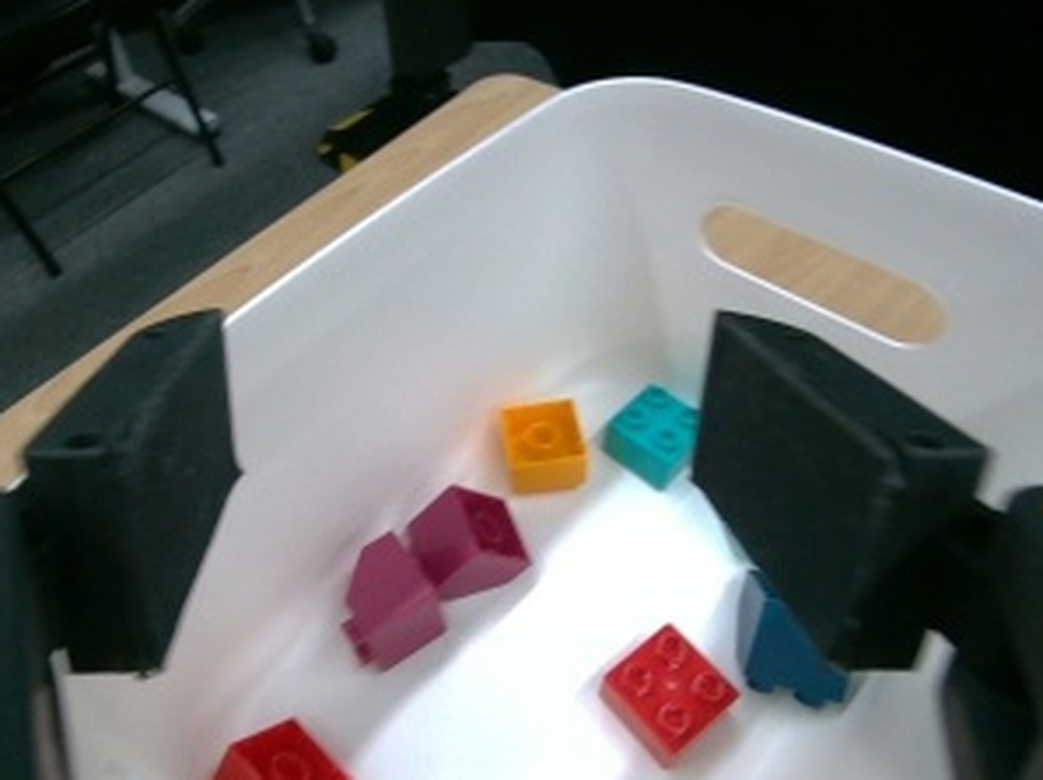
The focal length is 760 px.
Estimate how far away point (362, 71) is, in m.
1.91
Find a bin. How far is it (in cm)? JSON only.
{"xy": [519, 236], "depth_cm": 27.3}
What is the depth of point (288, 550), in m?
0.27
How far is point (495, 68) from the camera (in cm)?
169.8
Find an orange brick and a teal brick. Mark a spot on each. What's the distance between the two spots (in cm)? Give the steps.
Orange brick: at (544, 445), depth ≈ 31.1 cm
Teal brick: at (652, 431), depth ≈ 31.1 cm
Gap in the image plane ≈ 4.5 cm
Depth gap = 31.1 - 31.1 = 0.0 cm
Total distance = sqrt(gap in the image plane^2 + depth gap^2) = sqrt(4.5^2 + 0.0^2) = 4.5 cm
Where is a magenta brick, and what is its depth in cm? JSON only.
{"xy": [439, 564], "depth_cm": 28.5}
